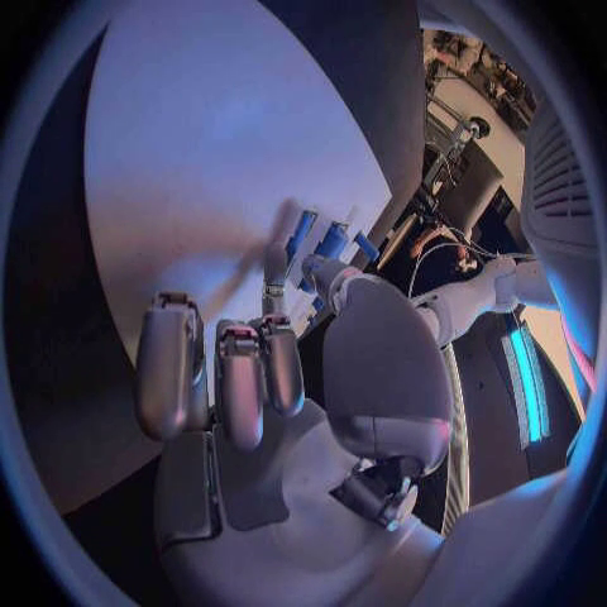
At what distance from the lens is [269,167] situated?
0.082 meters

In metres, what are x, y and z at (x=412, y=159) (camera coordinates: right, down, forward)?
(0.224, -0.226, 0.245)

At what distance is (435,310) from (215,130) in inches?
16.85

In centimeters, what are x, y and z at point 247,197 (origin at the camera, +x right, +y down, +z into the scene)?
(-2.9, -4.7, 8.5)

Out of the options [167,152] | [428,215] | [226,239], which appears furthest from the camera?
[428,215]

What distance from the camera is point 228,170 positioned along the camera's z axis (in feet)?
0.219

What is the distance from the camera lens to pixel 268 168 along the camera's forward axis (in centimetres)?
8.2

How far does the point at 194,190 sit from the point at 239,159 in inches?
0.95

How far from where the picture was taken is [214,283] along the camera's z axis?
0.354 ft

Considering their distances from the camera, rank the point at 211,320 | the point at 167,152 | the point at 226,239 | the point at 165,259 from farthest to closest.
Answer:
the point at 211,320 > the point at 226,239 > the point at 165,259 > the point at 167,152

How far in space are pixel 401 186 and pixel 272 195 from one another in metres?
0.354

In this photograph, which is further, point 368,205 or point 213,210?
point 368,205

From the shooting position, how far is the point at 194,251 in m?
0.081

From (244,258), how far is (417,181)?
1.905ft

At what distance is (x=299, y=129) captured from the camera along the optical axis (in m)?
0.076

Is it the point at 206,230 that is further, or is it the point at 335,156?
the point at 335,156

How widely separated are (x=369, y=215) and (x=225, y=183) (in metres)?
0.239

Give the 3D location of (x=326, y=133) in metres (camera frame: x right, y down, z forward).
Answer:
(0.018, -0.089, 0.089)

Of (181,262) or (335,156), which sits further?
(335,156)

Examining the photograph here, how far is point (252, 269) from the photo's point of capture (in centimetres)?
13.0

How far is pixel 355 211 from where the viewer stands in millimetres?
197

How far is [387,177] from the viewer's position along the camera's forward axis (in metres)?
0.210

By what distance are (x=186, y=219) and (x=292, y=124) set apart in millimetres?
67
